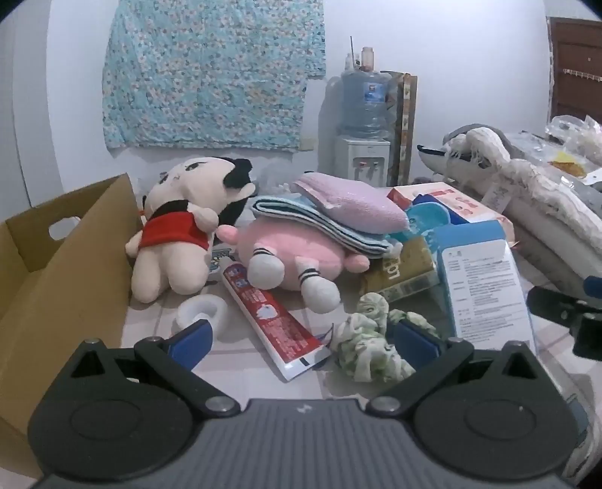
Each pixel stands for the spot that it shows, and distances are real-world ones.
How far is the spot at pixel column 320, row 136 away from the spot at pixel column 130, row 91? about 130 cm
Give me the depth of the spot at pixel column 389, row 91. about 144 cm
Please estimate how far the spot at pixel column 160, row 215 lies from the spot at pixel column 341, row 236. about 20 cm
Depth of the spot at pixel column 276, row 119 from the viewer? about 162 cm
